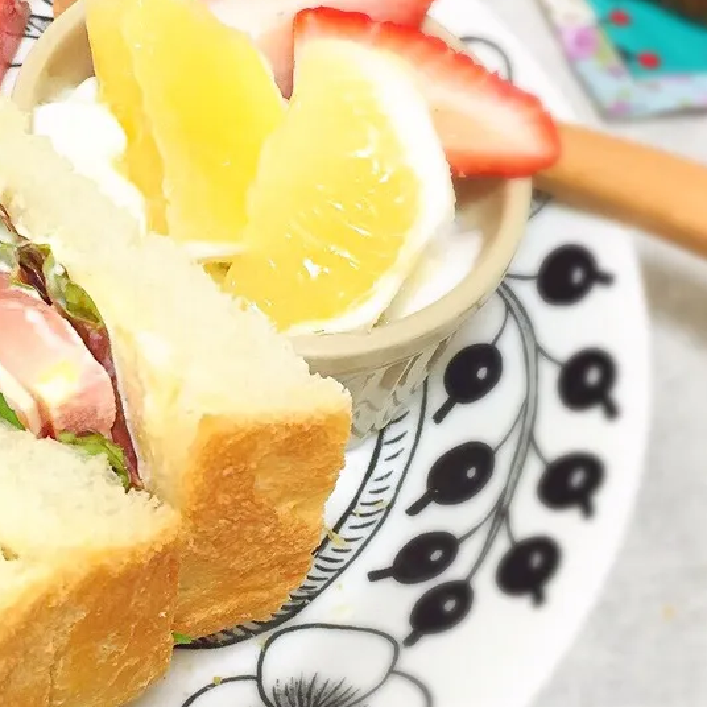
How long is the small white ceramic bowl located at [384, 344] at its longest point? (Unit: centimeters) 7.1
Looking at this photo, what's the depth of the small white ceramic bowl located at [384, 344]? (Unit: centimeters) 22.4
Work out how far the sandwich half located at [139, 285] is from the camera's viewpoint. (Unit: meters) 0.216
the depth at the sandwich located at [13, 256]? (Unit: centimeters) 22.2
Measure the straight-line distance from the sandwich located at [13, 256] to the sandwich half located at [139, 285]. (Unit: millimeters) 18
